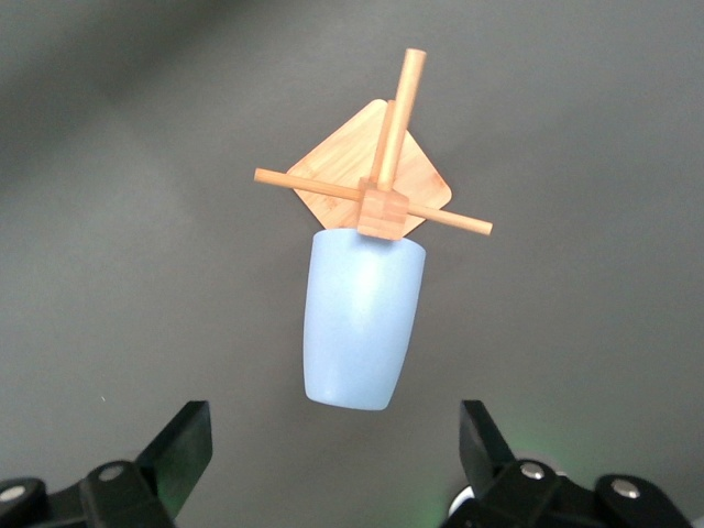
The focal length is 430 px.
[request] From this vantage point, how far off is the spot at (414, 433)?
[reply] 64.5cm
[request] At which pixel can you see the cup, and how far away, in cm? Write "null" for anything that's not in the picture.
[reply] (363, 323), 25.7cm
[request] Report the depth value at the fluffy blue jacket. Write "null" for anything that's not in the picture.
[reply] null
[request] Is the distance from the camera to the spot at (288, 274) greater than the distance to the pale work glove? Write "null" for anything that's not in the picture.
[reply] null
